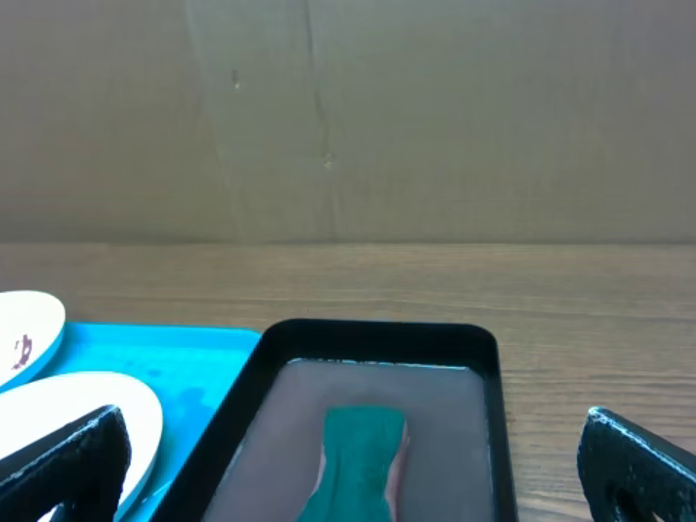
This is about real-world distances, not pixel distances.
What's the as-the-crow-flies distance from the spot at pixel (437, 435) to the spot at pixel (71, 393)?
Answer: 29.0 centimeters.
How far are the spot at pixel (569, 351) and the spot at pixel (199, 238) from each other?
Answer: 53.0 centimeters.
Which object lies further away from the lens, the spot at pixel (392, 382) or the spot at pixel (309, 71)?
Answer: The spot at pixel (309, 71).
